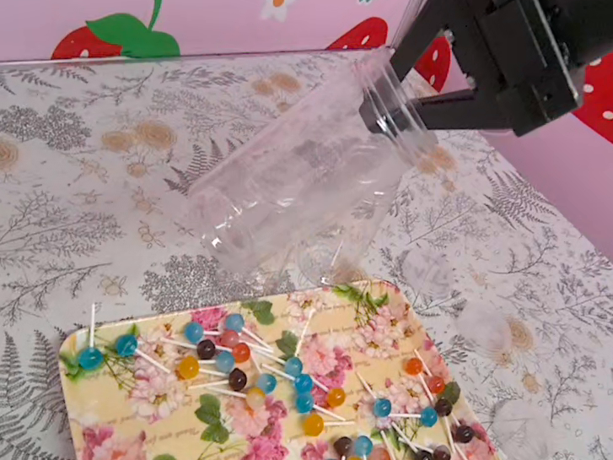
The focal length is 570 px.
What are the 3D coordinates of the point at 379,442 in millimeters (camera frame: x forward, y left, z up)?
(414, -56, -150)

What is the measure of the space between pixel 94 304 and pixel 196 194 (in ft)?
0.454

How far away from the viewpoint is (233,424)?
39.1cm

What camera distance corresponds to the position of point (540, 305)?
0.588 metres

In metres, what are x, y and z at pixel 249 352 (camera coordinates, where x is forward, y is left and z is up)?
(0.425, 0.042, -0.087)

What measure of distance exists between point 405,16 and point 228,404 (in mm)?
699

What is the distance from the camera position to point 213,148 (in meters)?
0.589

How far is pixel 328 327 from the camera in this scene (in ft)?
1.553

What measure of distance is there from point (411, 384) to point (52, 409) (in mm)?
266

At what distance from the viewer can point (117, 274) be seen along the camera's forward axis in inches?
17.76

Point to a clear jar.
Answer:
(298, 180)

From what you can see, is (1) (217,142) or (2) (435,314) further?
(1) (217,142)

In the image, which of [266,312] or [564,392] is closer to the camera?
[266,312]

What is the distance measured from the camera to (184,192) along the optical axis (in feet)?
1.753

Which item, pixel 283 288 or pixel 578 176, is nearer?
pixel 283 288

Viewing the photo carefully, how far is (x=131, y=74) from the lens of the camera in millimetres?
630

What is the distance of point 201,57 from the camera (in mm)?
734

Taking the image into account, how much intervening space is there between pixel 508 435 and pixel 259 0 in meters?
0.558
